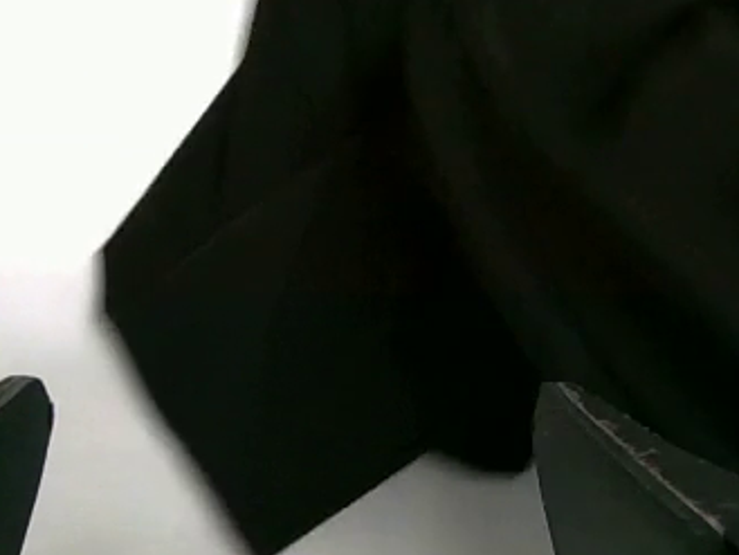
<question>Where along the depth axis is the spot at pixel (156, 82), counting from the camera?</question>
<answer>356mm</answer>
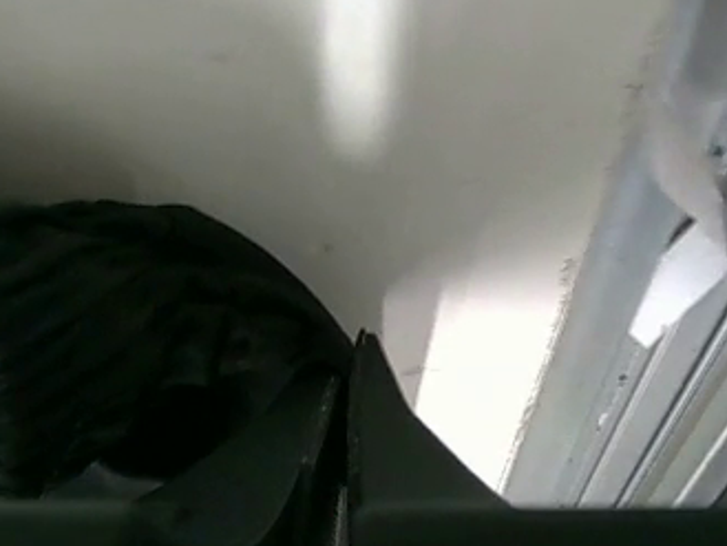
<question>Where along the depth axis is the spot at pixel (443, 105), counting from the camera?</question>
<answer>126mm</answer>
